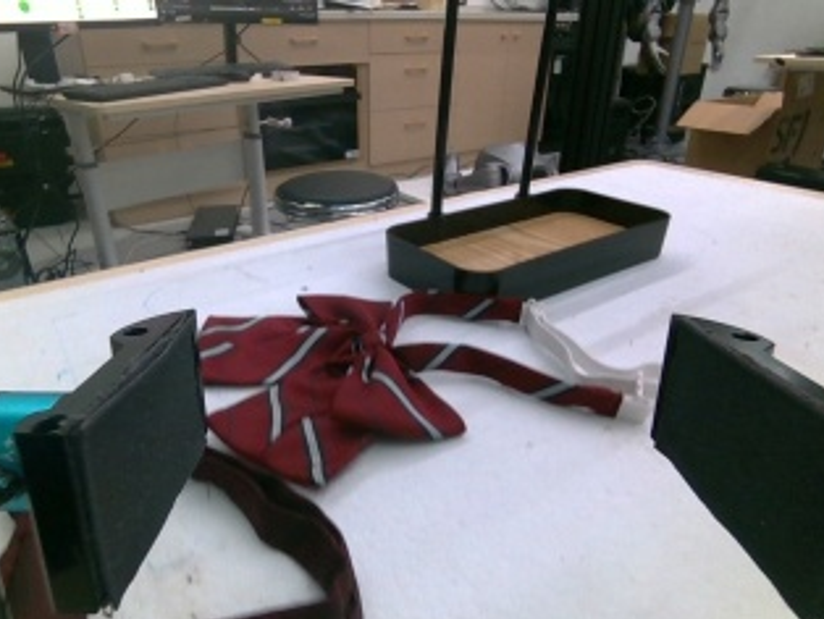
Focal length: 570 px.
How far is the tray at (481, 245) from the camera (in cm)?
40.7
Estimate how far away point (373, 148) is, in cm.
300.1
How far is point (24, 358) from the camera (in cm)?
29.8
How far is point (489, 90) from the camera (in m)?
3.261
